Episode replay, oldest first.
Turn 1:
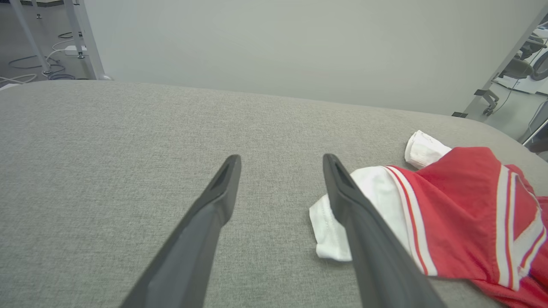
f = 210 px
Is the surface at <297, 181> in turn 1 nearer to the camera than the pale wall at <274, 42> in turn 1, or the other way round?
The surface at <297, 181> in turn 1
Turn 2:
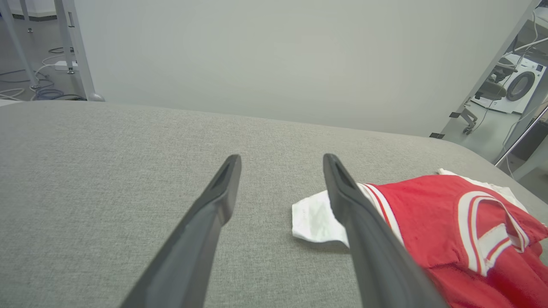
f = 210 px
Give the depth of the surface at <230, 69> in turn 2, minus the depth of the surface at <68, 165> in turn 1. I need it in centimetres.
39.7cm
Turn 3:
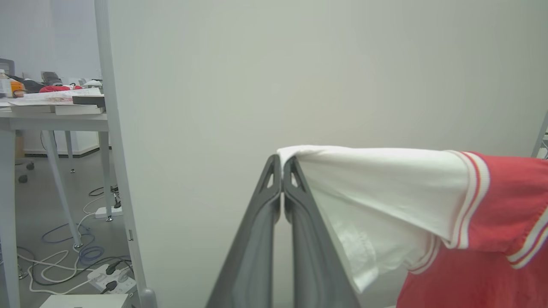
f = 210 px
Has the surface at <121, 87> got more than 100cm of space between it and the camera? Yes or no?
No
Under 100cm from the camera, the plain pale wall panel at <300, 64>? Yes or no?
Yes
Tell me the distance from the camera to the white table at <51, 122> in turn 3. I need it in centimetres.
Approximately 59.8cm
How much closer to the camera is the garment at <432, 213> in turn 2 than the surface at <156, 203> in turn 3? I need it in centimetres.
31.1cm
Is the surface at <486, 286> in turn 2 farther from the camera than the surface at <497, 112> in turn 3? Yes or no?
No
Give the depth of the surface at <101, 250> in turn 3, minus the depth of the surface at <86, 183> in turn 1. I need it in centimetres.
88.9cm
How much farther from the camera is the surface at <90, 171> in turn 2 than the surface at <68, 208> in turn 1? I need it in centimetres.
6.2cm
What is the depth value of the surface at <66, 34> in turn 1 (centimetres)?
Approximately 144.9cm
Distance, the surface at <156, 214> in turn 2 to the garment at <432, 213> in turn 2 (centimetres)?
Approximately 29.8cm
